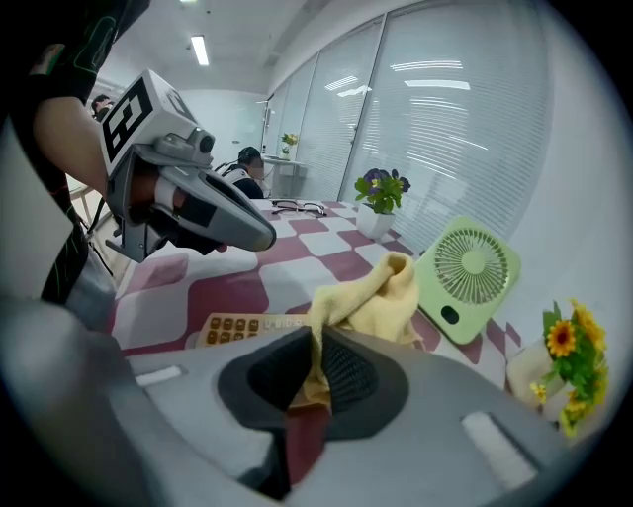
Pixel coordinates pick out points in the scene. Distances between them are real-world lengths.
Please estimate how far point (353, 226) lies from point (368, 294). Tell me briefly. Roughly 299mm in a straight line.
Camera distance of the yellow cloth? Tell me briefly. Somewhere near 100mm.
